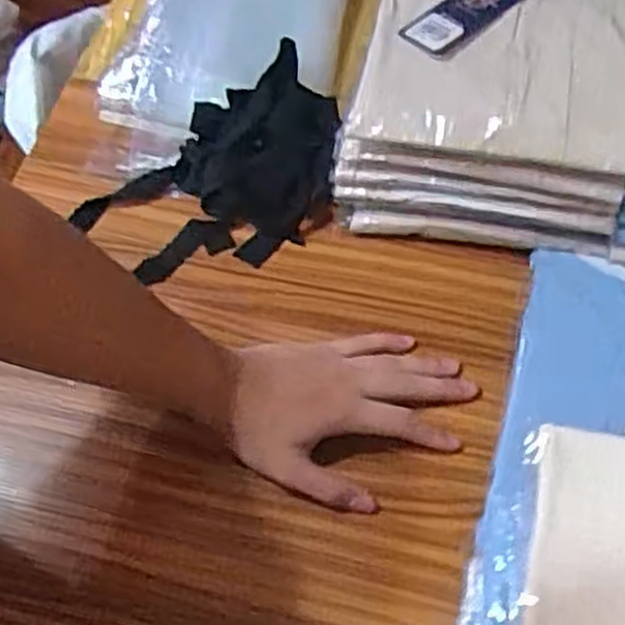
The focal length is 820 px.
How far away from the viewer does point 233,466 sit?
58.6 cm

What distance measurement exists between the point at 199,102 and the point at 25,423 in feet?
1.011

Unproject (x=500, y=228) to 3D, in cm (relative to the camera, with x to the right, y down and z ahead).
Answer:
(14.7, -6.6, 65.2)

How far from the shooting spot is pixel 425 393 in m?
0.600

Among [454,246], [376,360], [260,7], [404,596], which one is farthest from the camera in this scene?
[260,7]

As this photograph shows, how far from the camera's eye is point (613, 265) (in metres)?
0.643

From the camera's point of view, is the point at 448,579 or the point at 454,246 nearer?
the point at 448,579

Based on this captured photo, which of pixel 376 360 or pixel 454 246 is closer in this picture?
pixel 376 360

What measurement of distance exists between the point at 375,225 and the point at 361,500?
9.11 inches

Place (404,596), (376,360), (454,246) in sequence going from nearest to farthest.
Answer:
(404,596)
(376,360)
(454,246)

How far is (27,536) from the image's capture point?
56.6 cm

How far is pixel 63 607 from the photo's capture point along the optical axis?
21.31 inches

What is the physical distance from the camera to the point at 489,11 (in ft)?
2.112

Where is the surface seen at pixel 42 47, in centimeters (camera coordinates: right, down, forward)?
(-39.8, -39.0, 122.3)

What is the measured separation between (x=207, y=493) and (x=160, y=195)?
0.265 meters

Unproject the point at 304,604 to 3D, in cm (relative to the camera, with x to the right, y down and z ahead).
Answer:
(-0.5, 19.5, 54.0)

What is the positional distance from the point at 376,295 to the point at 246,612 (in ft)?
0.860

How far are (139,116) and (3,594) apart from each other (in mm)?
419

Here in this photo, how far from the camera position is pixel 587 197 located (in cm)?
59.7

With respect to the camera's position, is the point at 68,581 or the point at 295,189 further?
the point at 295,189

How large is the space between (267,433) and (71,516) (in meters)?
0.152

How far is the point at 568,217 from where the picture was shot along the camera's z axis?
0.620 meters

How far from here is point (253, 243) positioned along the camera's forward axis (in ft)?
2.249
